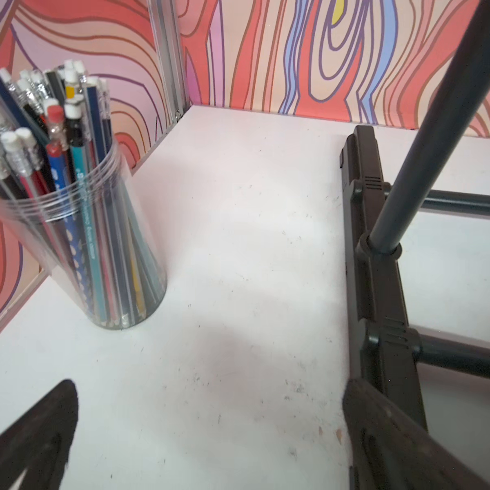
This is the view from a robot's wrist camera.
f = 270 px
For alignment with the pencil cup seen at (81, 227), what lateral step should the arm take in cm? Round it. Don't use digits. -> left: eight centimetres
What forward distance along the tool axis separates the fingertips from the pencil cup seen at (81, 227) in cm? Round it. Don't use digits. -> nine centimetres
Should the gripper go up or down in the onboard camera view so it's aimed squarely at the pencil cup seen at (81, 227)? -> up
